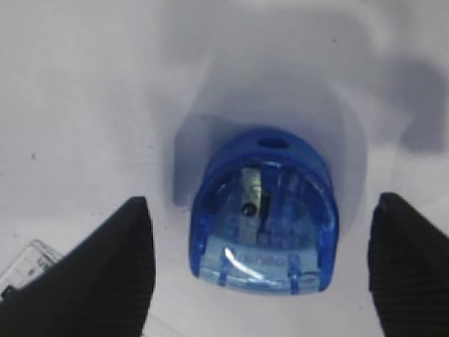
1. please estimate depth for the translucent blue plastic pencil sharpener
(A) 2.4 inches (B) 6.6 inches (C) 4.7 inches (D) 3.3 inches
(C)
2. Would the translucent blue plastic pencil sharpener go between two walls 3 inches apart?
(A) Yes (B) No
(A)
